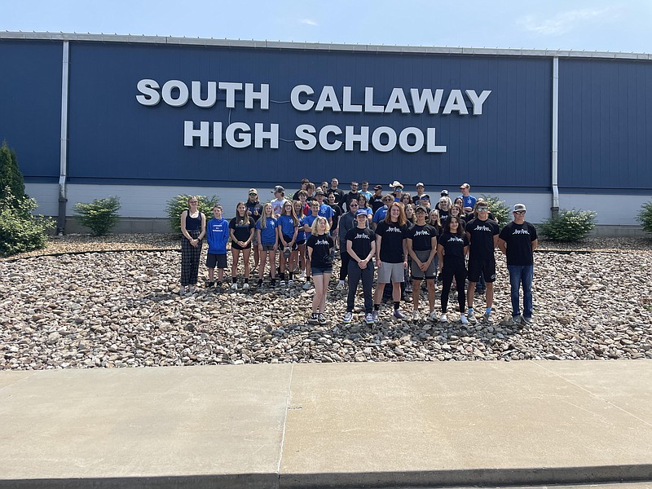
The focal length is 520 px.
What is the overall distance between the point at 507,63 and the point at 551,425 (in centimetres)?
1604

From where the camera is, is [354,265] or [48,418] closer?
[48,418]

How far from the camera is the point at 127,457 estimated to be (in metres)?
3.80

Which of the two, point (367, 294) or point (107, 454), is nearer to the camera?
point (107, 454)

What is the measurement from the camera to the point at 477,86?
57.9 ft

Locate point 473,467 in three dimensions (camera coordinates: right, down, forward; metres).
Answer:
(1.04, 1.57, 3.65)

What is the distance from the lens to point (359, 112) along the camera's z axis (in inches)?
684

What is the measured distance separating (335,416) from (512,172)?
15089 millimetres

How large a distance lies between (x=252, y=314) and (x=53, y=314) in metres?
3.21

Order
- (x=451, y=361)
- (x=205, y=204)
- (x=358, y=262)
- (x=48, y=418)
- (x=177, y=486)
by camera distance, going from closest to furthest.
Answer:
(x=177, y=486) → (x=48, y=418) → (x=451, y=361) → (x=358, y=262) → (x=205, y=204)

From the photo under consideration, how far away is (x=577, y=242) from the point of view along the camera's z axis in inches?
597

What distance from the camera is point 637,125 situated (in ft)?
58.9

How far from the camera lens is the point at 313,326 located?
7898 mm

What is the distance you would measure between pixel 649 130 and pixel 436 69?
25.5 ft

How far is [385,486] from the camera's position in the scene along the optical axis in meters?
3.60

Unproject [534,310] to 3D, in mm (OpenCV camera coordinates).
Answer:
(3558, 1121, 8859)

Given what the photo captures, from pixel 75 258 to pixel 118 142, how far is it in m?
6.18

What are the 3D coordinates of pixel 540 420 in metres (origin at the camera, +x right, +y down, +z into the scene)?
(1.88, 1.53, 4.53)

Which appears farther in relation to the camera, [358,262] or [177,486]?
[358,262]

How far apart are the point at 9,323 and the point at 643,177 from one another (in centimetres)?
1913

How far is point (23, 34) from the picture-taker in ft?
54.5

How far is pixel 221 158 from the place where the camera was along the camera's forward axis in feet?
56.1

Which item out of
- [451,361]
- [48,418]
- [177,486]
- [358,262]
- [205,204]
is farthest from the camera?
[205,204]
